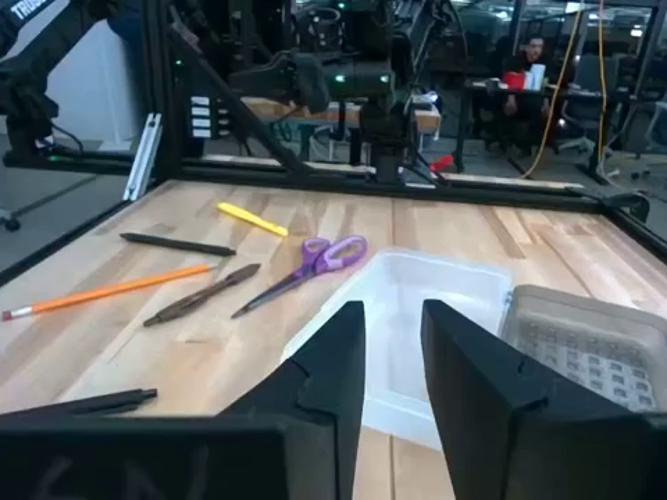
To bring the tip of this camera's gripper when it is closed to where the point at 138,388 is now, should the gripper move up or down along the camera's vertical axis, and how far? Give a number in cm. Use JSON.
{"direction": "down", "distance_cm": 7.7}

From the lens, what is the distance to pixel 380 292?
445mm

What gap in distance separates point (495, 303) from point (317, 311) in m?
0.173

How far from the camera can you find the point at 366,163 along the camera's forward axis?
76.0 cm

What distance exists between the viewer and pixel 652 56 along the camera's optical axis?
12.775ft

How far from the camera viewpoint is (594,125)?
12.339ft

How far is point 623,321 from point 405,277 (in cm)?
20.5

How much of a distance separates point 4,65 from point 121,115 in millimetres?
3255

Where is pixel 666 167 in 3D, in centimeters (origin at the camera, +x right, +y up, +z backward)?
(288.8, 71.8, -370.8)

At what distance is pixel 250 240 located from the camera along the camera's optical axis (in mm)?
551

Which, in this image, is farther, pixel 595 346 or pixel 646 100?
pixel 646 100

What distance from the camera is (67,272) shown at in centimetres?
46.5

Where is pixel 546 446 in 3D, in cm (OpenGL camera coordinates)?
(2.6, -2.4, -5.3)

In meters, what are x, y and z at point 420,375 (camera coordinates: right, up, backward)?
(0.066, -0.095, -0.337)

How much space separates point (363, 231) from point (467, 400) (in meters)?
0.514

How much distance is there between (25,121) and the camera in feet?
2.491

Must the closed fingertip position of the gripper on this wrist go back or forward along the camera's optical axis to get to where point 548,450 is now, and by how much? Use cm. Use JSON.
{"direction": "back", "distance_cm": 5.6}

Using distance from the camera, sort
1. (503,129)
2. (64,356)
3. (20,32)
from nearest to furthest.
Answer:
1. (64,356)
2. (20,32)
3. (503,129)

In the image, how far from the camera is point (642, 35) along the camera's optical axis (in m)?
3.880

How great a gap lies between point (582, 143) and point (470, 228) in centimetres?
393.8

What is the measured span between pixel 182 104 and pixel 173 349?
509 millimetres

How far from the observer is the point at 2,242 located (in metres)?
2.199

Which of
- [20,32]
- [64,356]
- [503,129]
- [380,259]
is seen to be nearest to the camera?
[64,356]

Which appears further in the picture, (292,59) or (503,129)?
(503,129)

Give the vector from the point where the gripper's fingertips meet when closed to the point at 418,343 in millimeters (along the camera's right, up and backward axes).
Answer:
(54, -60, -264)

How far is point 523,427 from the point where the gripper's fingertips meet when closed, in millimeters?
51

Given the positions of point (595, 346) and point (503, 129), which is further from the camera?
point (503, 129)
